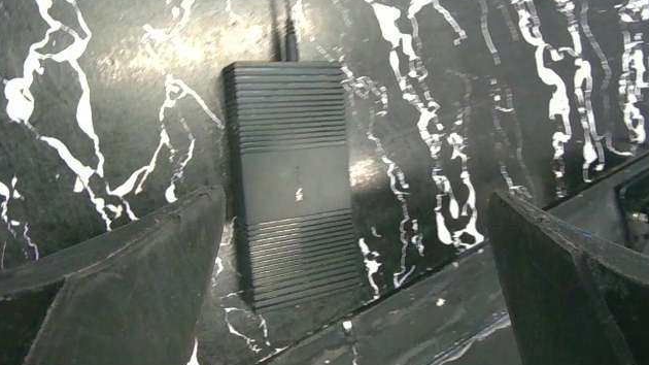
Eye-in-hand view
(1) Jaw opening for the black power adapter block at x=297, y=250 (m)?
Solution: 0.07 m
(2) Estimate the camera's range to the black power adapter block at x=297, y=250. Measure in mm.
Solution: 256 mm
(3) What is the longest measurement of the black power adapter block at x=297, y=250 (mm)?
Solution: 136 mm
